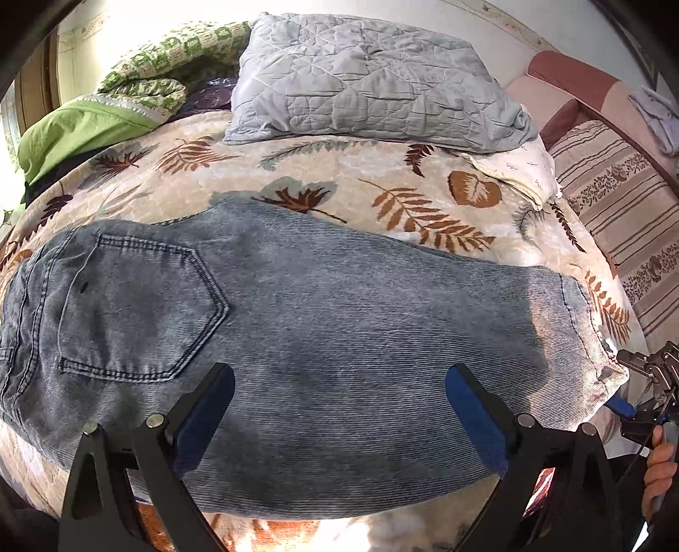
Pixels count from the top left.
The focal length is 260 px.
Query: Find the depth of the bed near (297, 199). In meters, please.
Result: 0.276 meters
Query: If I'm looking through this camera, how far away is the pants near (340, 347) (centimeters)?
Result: 15.4 centimeters
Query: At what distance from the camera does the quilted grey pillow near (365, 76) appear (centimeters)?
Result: 33.4 centimeters
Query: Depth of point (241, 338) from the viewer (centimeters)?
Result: 14.9 centimeters
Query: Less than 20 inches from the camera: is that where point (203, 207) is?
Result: yes
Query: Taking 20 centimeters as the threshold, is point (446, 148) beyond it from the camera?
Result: yes
